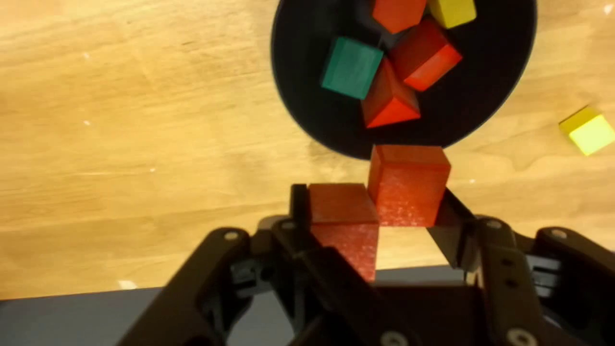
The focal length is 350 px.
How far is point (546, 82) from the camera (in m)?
0.312
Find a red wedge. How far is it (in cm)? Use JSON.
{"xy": [390, 103], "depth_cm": 26.7}
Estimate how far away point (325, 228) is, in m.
0.136
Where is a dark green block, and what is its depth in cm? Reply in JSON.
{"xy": [352, 68], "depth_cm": 27.2}
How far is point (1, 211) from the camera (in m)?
0.440
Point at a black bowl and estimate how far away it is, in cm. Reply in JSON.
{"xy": [495, 86], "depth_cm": 25.8}
